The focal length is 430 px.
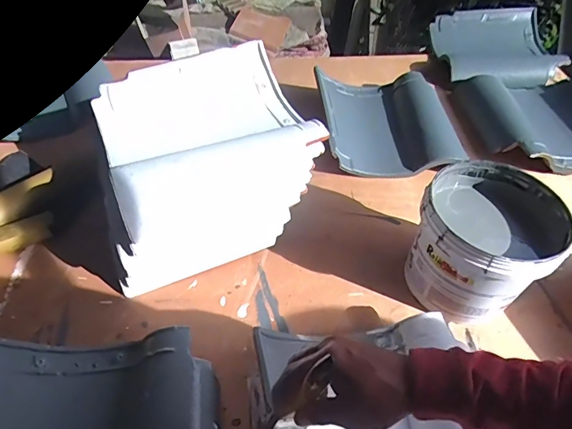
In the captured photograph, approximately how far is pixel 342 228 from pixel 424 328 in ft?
0.879

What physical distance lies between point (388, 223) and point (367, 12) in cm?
146.2

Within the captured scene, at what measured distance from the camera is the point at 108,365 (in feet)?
1.880

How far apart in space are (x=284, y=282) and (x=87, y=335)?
1.005 ft

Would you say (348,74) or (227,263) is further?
(348,74)

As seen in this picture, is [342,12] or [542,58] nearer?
[542,58]

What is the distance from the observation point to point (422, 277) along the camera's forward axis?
0.662m

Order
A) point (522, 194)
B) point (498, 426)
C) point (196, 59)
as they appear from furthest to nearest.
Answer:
point (196, 59), point (522, 194), point (498, 426)

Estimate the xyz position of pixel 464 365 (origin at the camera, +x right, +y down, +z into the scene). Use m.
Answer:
(0.157, 0.132, 0.375)

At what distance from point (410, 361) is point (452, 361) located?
3.7 centimetres

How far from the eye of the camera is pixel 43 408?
52.2 cm

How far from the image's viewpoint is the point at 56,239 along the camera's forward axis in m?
0.735

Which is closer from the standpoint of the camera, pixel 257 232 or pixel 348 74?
pixel 257 232

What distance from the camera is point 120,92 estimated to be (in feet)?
2.361

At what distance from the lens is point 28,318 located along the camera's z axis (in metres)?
0.634

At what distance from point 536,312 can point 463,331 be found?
0.435 ft

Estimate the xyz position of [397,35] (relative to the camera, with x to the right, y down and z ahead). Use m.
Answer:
(0.518, -0.832, 1.985)

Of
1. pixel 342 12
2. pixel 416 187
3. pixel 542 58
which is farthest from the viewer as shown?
pixel 342 12

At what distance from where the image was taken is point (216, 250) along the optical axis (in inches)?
28.56

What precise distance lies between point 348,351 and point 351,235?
42.7 cm

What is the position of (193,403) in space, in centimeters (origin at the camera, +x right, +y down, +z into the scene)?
(-11.5, 23.4, 52.9)

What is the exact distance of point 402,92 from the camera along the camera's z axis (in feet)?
3.400

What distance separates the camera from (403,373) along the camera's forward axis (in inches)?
14.98
